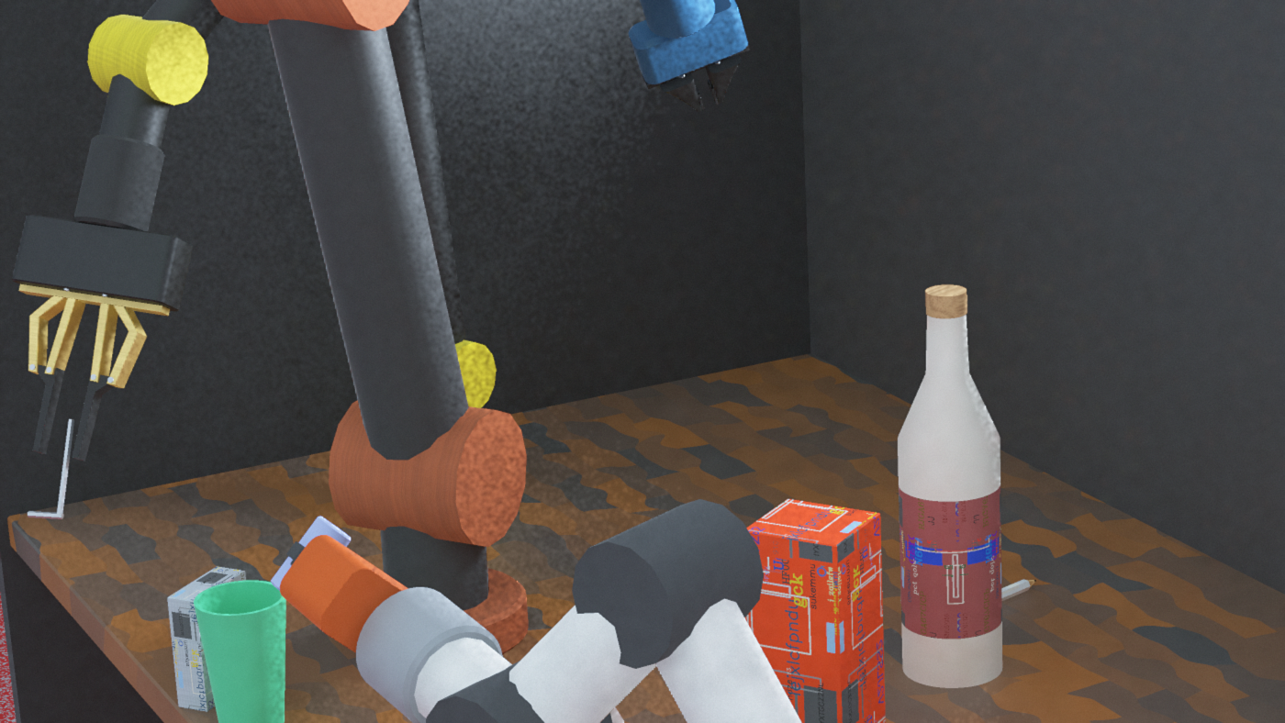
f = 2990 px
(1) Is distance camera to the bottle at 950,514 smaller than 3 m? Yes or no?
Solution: yes
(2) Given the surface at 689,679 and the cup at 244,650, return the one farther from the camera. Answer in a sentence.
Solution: The cup at 244,650 is further.
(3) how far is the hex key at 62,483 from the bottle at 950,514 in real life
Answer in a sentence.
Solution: That's roughly 0.69 m.
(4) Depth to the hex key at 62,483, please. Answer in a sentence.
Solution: I'd say 2.33 m.
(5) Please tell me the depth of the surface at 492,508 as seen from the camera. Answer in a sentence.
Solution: The surface at 492,508 sits about 2.33 m away.
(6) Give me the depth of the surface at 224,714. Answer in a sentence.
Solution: The depth is 2.22 m.
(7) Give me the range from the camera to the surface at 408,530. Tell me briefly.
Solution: About 2.33 m from the camera.
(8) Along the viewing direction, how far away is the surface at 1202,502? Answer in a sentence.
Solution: It's 2.47 m away.
